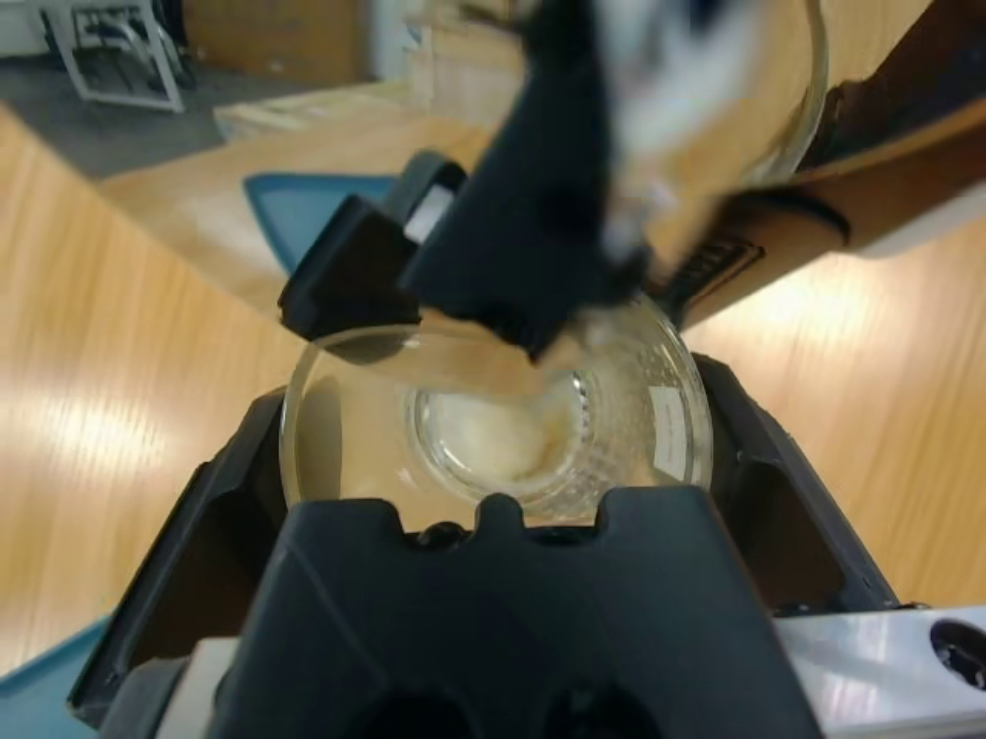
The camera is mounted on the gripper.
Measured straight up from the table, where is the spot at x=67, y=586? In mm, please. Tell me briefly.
It's 0 millimeters up.
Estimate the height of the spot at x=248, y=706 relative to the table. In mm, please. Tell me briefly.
It's 148 millimeters up.
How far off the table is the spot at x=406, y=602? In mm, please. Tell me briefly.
It's 140 millimeters up.
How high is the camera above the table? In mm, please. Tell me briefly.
The camera is at 185 millimeters.
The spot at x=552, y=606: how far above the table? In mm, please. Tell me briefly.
Its height is 138 millimeters.
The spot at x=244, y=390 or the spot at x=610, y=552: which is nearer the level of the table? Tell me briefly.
The spot at x=244, y=390 is lower.
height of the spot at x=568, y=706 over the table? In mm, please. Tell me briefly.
Its height is 144 millimeters.
